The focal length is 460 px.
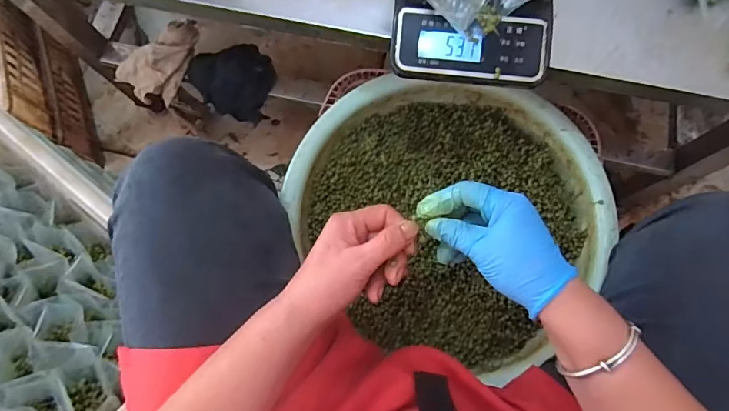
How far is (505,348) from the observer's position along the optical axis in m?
0.53

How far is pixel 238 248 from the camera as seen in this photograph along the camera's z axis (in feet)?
1.35

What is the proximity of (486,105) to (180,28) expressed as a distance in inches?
19.34

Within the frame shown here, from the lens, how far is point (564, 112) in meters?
0.56

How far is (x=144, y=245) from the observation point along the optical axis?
400 millimetres

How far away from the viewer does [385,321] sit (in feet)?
1.81

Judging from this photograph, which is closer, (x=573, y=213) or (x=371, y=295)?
(x=371, y=295)

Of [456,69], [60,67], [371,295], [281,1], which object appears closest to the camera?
[371,295]

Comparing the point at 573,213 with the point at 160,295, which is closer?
the point at 160,295

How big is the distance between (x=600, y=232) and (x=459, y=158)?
0.19m

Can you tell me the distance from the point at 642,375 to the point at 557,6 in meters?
0.37

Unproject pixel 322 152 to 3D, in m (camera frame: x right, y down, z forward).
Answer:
(-0.050, -0.067, 0.574)

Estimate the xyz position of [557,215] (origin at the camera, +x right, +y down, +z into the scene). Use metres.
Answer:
(0.236, 0.011, 0.553)

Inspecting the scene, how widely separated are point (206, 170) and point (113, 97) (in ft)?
2.21

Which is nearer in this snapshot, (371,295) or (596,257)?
(371,295)

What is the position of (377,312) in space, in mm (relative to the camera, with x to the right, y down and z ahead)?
(17, 123, 554)

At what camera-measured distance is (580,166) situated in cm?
54.3

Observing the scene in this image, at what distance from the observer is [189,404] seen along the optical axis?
1.108 ft

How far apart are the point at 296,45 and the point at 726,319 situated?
2.853 feet

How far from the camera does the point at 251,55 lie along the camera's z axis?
0.70 meters

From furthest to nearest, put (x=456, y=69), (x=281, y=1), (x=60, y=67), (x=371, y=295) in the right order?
(x=60, y=67), (x=281, y=1), (x=456, y=69), (x=371, y=295)

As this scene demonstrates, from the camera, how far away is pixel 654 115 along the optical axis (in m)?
0.87

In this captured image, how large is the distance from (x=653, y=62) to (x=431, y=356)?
1.208 feet
